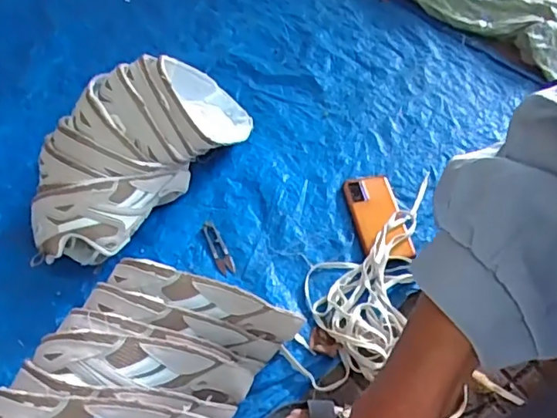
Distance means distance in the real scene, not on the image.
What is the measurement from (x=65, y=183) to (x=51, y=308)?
0.579 feet

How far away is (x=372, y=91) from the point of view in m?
1.044

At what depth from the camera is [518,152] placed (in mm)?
295

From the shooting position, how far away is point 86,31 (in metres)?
1.125

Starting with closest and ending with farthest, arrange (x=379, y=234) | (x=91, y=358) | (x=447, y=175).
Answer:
(x=447, y=175) < (x=91, y=358) < (x=379, y=234)

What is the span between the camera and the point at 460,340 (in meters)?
0.269

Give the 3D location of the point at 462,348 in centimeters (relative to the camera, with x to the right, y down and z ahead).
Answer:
(9.1, 6.9, 27.0)

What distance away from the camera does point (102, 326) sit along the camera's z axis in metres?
0.572

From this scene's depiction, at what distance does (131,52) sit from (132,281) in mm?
670

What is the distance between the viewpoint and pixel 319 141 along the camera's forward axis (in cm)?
96.8

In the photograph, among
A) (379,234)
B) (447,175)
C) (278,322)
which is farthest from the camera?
(379,234)

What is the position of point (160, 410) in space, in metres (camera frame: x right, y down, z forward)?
(-0.121, 0.206, 0.554)

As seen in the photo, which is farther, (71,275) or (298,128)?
(298,128)

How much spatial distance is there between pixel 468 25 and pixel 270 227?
66.1cm

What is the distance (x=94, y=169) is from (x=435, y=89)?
2.191 ft

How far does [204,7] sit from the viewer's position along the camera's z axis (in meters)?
1.184

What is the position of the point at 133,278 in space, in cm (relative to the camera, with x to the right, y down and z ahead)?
(-16.5, 7.9, 61.8)

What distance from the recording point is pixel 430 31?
1.182m

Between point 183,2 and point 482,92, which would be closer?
point 482,92

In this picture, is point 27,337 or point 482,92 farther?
point 482,92

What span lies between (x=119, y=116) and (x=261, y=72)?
401 mm

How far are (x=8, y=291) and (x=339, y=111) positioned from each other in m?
0.630

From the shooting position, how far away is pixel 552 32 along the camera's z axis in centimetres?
108.2
